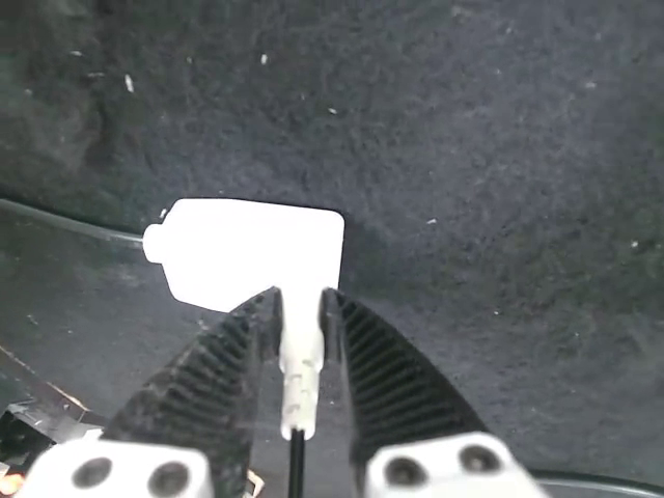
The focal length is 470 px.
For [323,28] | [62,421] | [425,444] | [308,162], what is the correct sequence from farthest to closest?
1. [62,421]
2. [308,162]
3. [323,28]
4. [425,444]

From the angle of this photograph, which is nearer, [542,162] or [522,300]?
[542,162]

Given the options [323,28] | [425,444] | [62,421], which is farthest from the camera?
[62,421]

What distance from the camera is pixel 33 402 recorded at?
0.238 meters

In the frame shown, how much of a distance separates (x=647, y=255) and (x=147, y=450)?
0.127 metres

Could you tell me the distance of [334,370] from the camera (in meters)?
0.174

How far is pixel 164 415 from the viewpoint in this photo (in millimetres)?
87

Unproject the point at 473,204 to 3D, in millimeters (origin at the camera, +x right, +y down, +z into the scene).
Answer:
(38, -9, 122)

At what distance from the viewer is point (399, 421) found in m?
0.086

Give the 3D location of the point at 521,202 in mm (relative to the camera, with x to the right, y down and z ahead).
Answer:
(49, -10, 119)

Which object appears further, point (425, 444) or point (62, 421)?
point (62, 421)

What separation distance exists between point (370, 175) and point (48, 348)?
165 millimetres

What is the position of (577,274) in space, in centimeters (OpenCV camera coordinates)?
(7.0, 0.9, 13.2)

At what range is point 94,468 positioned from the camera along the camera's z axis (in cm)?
7.5

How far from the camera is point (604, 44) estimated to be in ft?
0.307

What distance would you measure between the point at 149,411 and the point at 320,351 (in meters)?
0.048

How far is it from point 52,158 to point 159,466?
9.8cm

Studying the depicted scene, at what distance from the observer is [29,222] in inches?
6.01

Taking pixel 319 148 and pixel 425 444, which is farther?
pixel 319 148

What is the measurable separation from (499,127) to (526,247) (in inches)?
1.47

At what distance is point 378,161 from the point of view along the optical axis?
11.8 centimetres

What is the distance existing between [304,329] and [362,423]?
4.2 cm

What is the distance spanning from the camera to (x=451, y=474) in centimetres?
7.4
